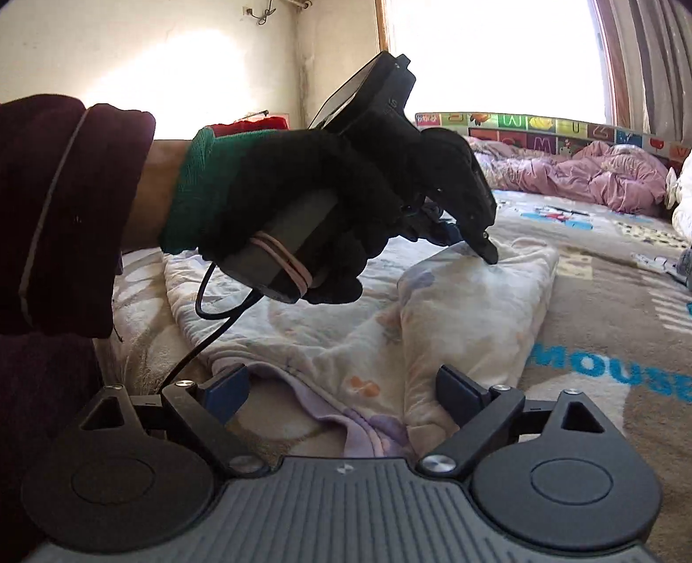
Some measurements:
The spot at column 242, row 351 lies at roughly 8 inches from the camera.
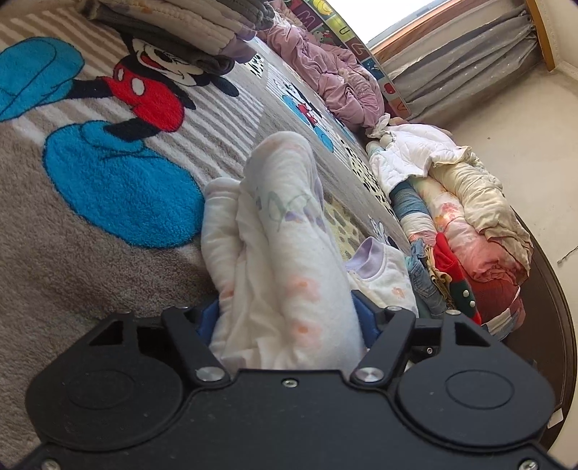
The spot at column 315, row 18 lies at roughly 46 inches from the camera.
